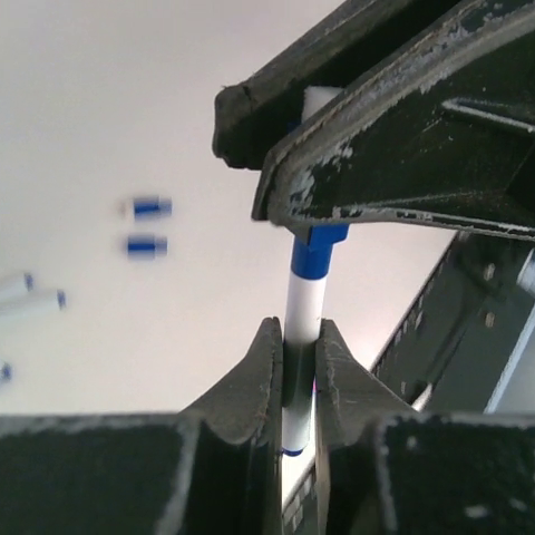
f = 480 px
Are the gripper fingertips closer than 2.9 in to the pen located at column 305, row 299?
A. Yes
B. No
A
